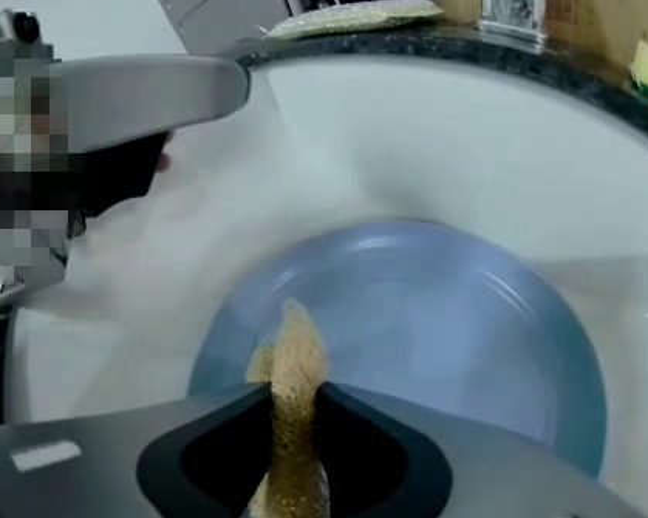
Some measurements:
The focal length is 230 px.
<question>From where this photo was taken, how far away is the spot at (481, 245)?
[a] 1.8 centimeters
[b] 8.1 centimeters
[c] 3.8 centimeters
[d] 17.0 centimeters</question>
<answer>d</answer>
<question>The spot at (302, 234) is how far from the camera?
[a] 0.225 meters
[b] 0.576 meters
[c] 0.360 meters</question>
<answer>a</answer>
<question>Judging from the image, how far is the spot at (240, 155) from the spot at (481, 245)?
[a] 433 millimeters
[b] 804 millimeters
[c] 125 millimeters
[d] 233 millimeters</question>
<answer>d</answer>
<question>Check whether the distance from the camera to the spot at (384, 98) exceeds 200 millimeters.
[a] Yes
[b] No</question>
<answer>b</answer>
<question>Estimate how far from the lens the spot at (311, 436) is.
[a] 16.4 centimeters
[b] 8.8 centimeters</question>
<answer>b</answer>
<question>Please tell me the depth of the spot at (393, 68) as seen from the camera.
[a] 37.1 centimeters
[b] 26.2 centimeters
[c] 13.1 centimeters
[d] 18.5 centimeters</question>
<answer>c</answer>
